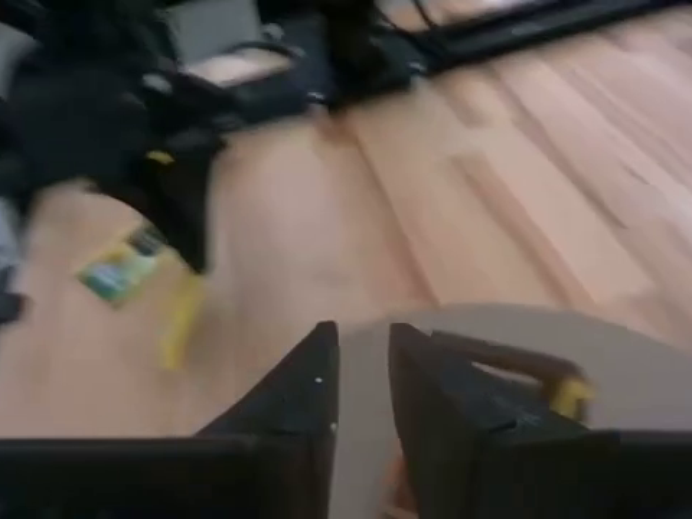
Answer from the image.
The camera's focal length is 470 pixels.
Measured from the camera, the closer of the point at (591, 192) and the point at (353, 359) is the point at (353, 359).
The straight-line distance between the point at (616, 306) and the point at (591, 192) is 0.105 meters.
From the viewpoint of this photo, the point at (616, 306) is 0.299 meters away.
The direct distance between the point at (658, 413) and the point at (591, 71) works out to 0.345 meters.
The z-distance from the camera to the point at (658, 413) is 0.254 meters.
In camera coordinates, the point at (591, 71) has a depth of 0.464 meters.
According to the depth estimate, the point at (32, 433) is 0.299 meters from the camera.
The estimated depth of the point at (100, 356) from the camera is 0.331 meters.
